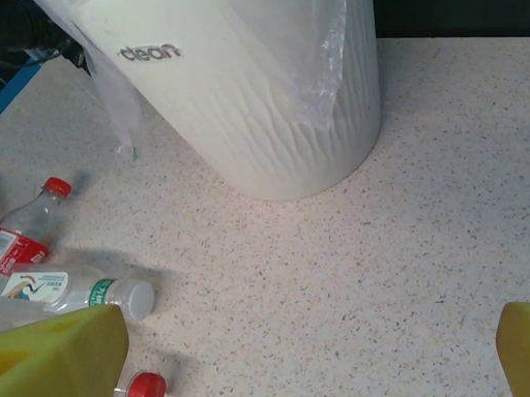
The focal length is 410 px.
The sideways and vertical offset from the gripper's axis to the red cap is 135 millimetres left and 239 millimetres down.
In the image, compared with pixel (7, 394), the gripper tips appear higher.
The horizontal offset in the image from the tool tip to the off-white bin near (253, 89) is 40 millimetres left.
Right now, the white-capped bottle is 389 millimetres from the gripper tips.
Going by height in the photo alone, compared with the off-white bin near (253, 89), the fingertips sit lower.
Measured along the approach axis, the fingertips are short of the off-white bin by 222 millimetres.
